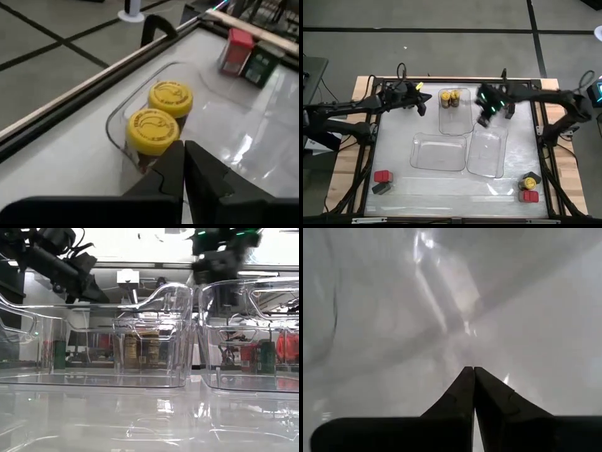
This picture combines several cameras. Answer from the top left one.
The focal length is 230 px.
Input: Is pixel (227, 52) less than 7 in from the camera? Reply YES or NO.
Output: NO.
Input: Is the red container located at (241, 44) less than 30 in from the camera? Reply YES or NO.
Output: YES.
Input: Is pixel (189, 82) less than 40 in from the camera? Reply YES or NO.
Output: YES.
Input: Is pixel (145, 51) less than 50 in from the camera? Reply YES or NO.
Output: YES.
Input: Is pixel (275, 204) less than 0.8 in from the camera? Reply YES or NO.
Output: NO.
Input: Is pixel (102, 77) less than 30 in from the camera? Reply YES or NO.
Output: YES.
